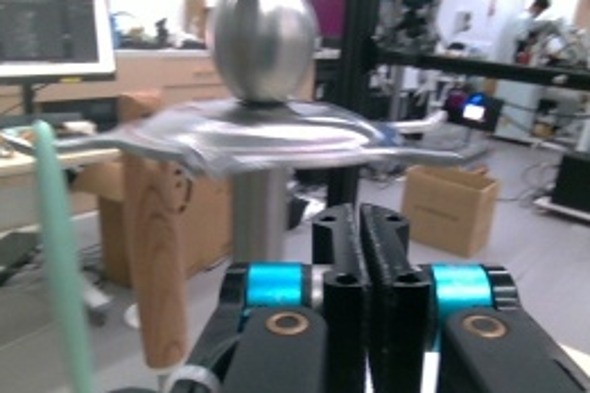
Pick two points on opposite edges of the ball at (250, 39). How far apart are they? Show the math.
True size ≈ 3.1 cm
Edges: (206, 39), (315, 39)
Size in pixels = 315 - 206 = 109 px
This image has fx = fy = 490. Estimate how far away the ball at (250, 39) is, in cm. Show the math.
Distance from the camera = focal length · true size / size in pixels = 490 · 3.1 / 109 = 13.9 cm
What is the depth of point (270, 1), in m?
0.135
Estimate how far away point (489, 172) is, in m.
3.757
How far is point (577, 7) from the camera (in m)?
4.868
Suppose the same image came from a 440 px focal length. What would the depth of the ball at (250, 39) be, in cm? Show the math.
Distance from the camera = focal length · true size / size in pixels = 440 · 3.1 / 109 = 12.5 cm
